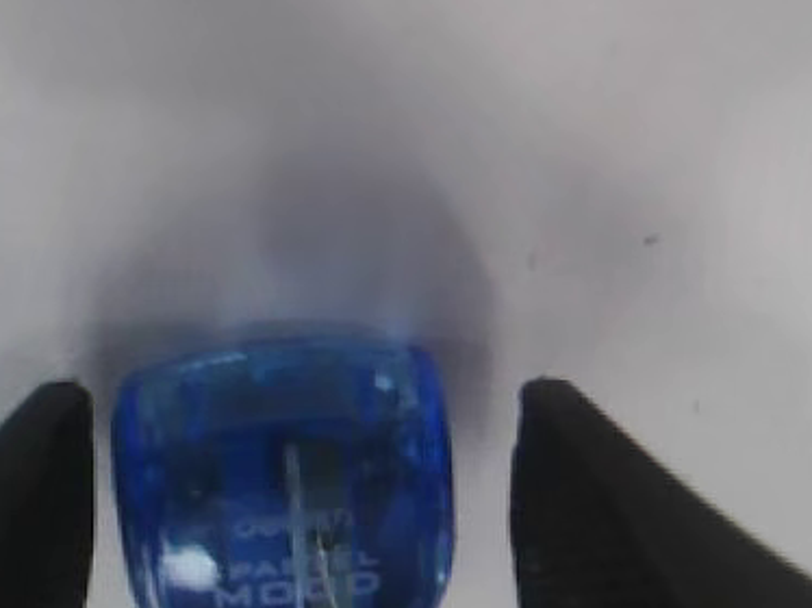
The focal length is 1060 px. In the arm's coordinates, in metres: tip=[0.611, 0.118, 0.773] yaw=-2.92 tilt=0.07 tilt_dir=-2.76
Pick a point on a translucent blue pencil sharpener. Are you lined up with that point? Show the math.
Translucent blue pencil sharpener: at (278, 463)
Going straight down, the gripper lands at: (304, 457)
Error right in the picture ≈ -0.004 m
Error up in the picture ≈ 0.006 m
Picture right, in the arm's axes = (cos(yaw), sin(yaw)) = (cos(-2.92), sin(-2.92)) = (-0.976, -0.220)
Picture up, in the arm's axes = (-sin(yaw), cos(yaw)) = (0.220, -0.976)
Move = error right · picture right + error up · picture up = -0.004 · (-0.976, -0.220) + 0.006 · (0.220, -0.976) = (0.005, -0.005) m
Goal = tip + move = (0.611, 0.118) + (0.005, -0.005) = (0.616, 0.113) m
Length of the move = √(0.005² + (-0.005)²) = 0.007 m
Lined up (within 0.02 m)? 0.007 < 0.02, so yes
